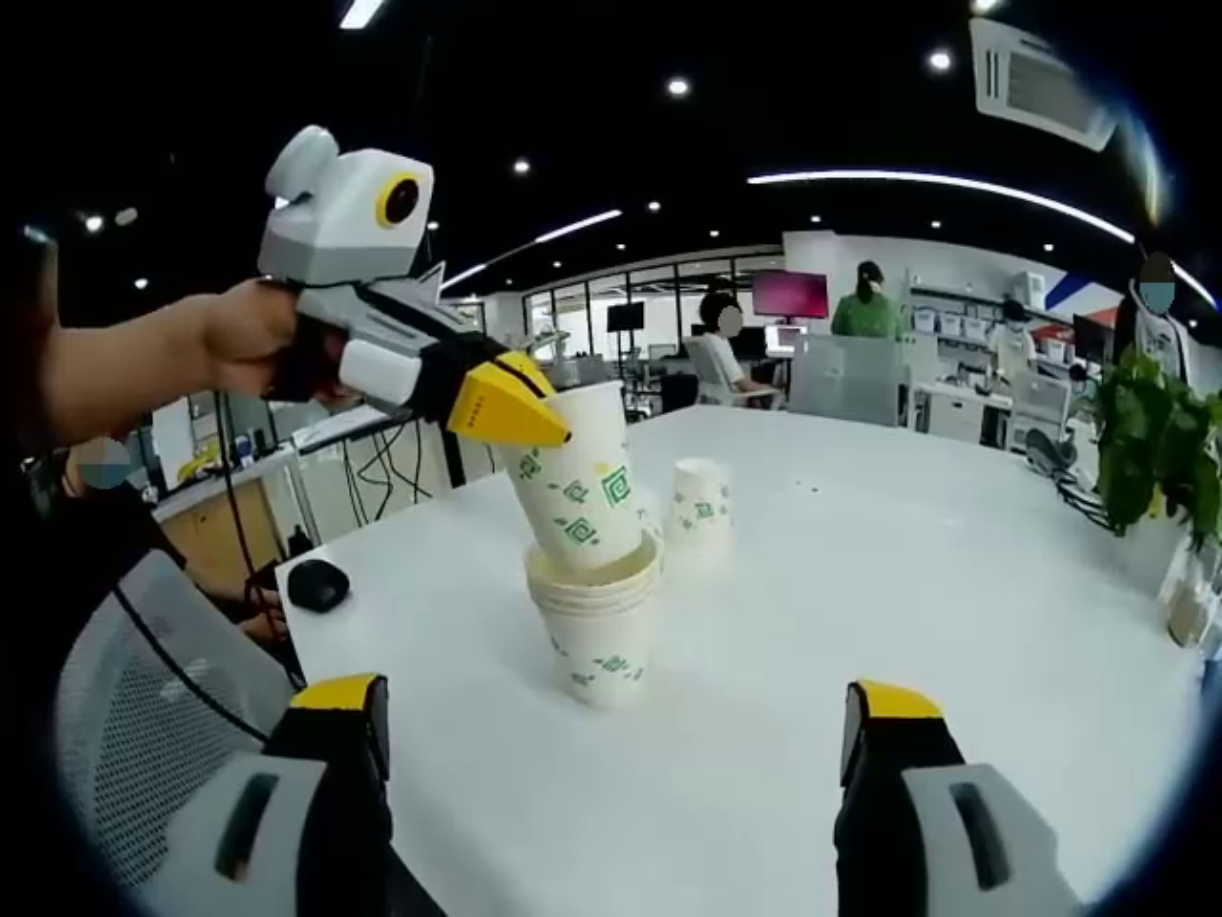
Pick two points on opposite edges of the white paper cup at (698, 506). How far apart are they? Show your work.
Physical size ~ 5.9 cm
Endpoints: (671, 506), (730, 506)
Apparent size = 730 - 671 = 59 px
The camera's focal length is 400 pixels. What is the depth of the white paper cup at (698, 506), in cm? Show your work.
Distance from the camera = focal length * physical size / apparent size = 400 * 5.9 / 59 = 40.0 cm
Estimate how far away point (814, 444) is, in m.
0.759
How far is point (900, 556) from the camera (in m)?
0.343
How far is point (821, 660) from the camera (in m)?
0.239
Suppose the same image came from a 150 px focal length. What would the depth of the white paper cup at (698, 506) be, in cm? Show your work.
Distance from the camera = focal length * physical size / apparent size = 150 * 5.9 / 59 = 15.0 cm
